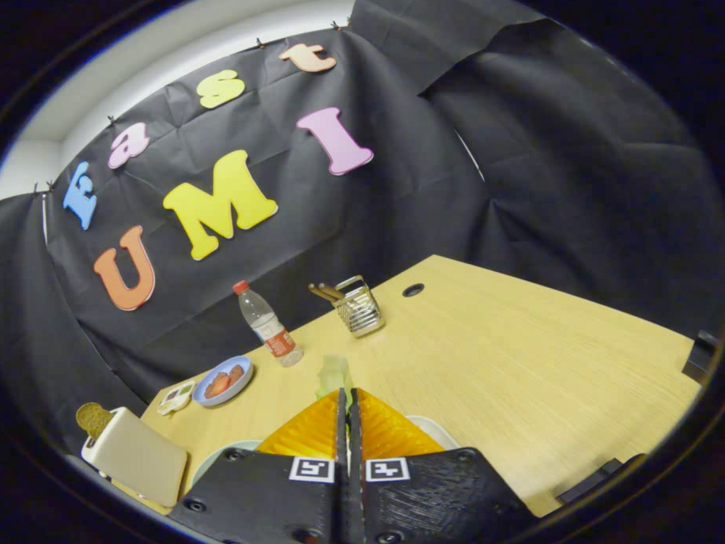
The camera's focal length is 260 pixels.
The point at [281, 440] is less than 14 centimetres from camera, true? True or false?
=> true
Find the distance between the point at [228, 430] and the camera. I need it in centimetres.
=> 34.1
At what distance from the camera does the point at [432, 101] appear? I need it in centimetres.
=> 72.6
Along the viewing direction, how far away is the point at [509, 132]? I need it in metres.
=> 0.561
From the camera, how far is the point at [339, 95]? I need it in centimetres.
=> 73.0
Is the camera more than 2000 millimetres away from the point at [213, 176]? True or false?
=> false
